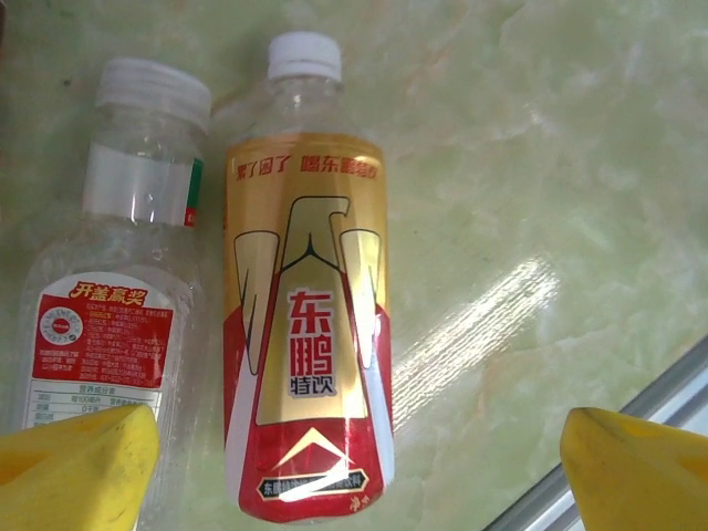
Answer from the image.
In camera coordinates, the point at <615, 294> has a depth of 24.3cm.
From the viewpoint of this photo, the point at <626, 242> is 24.3cm away.
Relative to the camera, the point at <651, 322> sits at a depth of 24.8cm.
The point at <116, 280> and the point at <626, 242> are 25.4cm apart.
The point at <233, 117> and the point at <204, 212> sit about 4.8cm from each other.
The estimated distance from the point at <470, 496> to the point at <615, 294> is 13.8cm.
